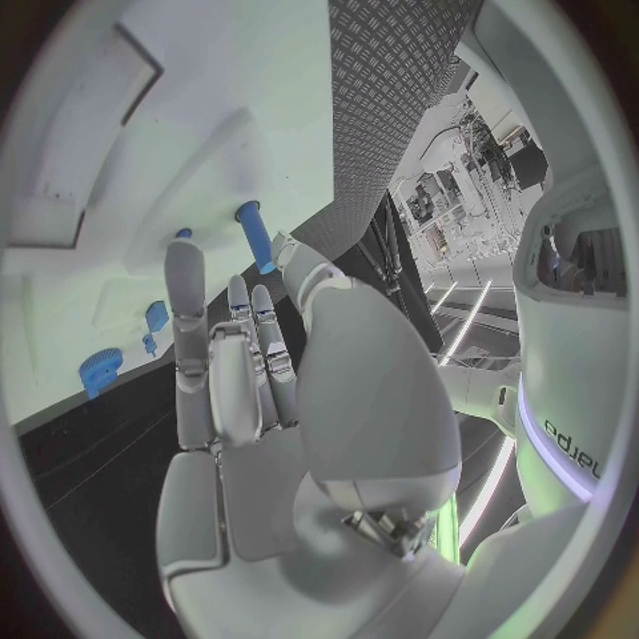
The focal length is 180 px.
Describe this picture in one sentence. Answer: A wrist camera view shows a grey and white robot hand reaching toward a white panel with several blue pieces on it, with part of the robot's body and a cluttered workspace on the right.
180 mm — is the blue peg at (254, 236) closer than that to the camera? Answer: yes
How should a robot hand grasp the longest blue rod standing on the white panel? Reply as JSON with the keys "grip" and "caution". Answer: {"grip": "Pinch the sides of the rod between the thumb and fingers", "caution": "Avoid knocking the other blue pieces or pressing the fingertips hard into the panel"}
Would point (328, 250) be more than 240 mm from the camera in this shot? Answer: yes
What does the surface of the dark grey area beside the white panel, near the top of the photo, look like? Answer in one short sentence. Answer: It is covered in a repeating pattern of short, light dashes, like tread plate.
